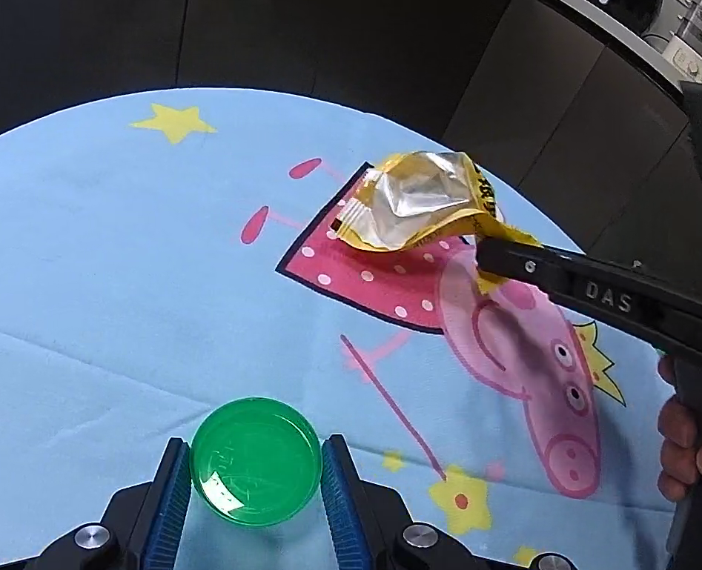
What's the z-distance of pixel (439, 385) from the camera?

Around 203 mm

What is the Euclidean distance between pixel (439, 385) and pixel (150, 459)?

Around 128 mm

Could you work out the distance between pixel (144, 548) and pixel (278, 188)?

Around 213 mm

